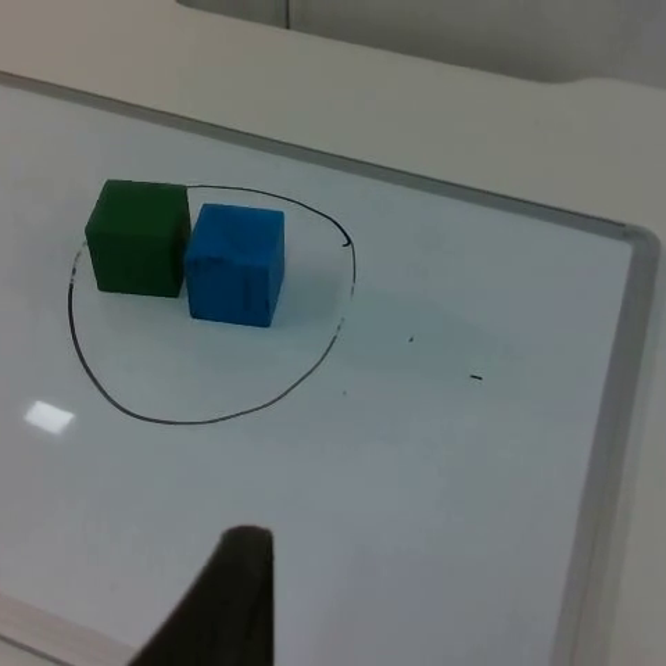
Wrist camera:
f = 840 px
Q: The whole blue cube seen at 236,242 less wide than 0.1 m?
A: Yep
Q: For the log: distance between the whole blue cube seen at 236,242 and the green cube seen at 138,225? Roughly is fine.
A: ~0.06 m
